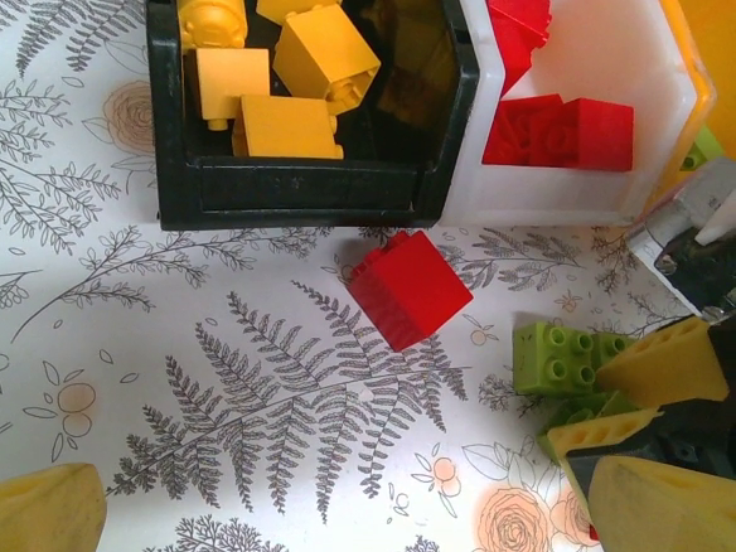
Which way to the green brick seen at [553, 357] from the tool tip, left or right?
right
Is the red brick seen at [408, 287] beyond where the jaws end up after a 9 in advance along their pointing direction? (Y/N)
N
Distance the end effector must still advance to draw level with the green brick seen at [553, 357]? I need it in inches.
5.1
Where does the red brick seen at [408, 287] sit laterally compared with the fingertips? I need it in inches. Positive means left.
-1.1
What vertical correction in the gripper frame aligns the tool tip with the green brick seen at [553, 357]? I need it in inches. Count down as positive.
2.1
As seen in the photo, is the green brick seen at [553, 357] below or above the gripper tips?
above
